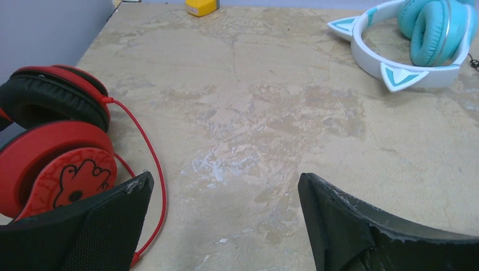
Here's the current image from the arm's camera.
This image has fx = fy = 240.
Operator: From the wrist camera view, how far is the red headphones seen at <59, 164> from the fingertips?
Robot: Around 12.1 centimetres to the red headphones seen at <59, 164>.
